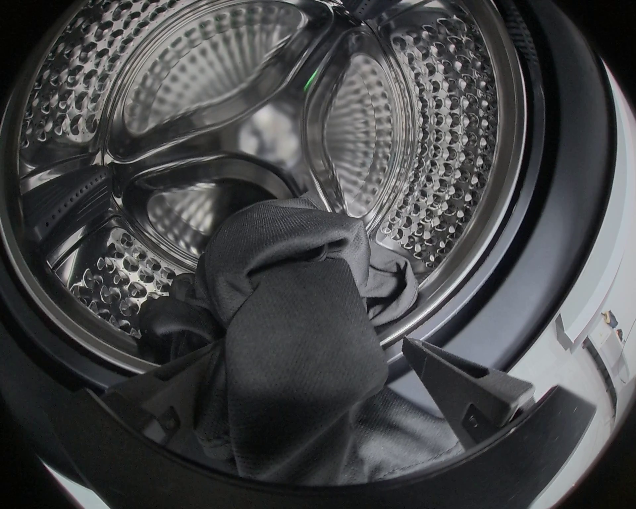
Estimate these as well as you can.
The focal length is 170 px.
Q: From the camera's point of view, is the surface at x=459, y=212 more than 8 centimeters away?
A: yes
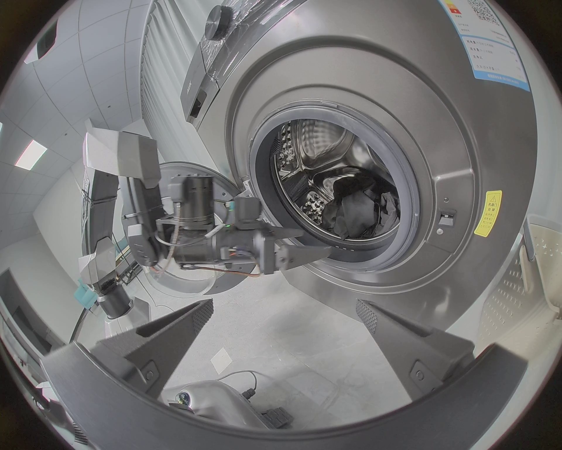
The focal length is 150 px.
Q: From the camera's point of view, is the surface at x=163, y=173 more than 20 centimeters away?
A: yes
